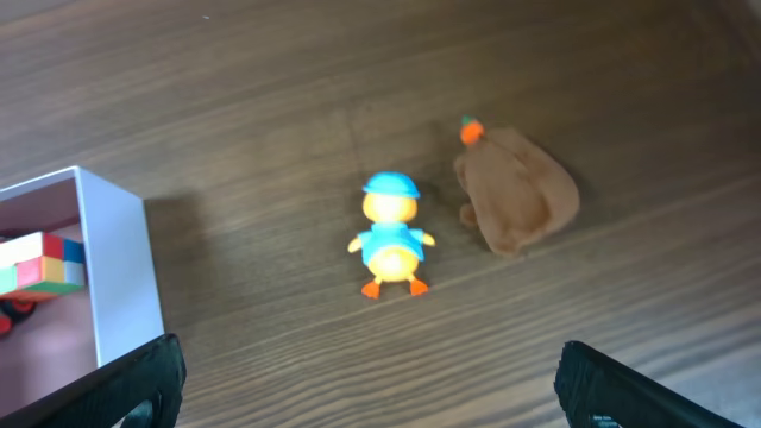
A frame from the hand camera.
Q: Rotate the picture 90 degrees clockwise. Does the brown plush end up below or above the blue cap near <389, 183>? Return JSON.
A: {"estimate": "below"}
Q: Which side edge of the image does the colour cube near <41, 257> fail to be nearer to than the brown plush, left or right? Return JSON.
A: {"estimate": "right"}
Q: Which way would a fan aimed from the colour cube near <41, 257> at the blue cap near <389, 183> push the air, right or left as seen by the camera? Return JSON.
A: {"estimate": "right"}
